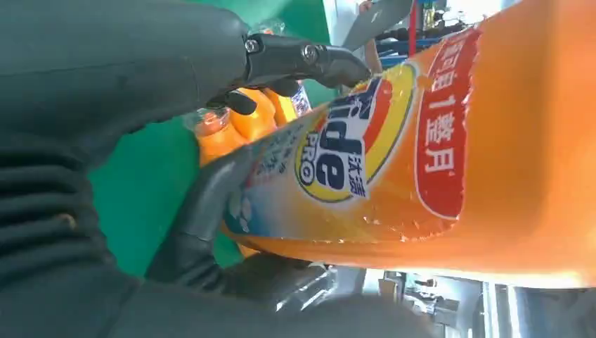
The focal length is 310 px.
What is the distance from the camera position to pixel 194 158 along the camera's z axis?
16.61 inches

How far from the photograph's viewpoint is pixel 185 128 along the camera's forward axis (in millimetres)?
405

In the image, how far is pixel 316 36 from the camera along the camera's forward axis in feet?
2.663

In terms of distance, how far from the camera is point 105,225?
31.0cm
